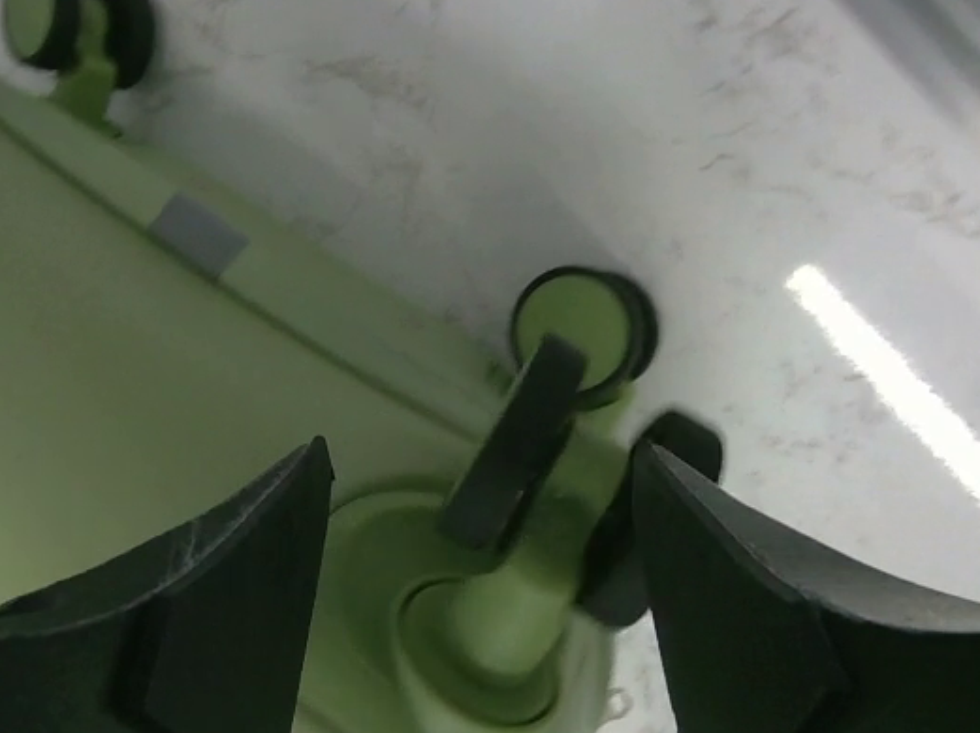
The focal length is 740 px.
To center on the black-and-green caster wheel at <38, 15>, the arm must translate left.
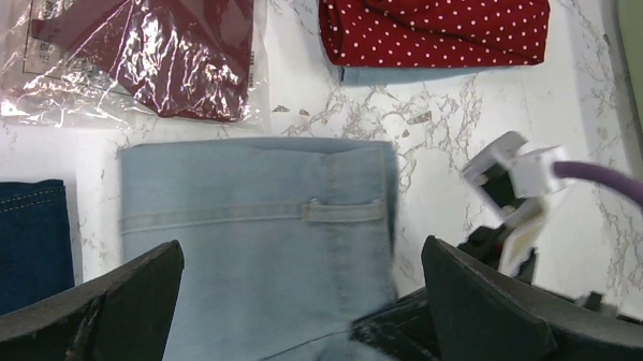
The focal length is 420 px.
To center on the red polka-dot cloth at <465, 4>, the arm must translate right.
